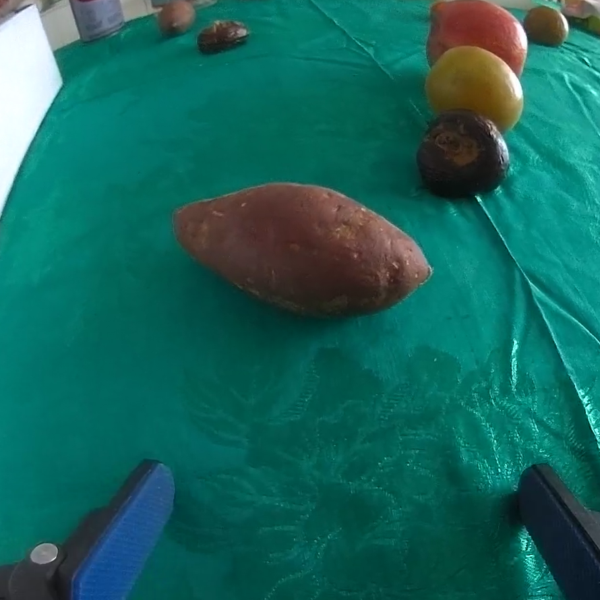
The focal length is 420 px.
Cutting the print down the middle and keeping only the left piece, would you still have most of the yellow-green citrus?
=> No
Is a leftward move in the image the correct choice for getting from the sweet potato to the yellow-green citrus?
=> No
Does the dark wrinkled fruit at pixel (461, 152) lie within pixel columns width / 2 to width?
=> Yes
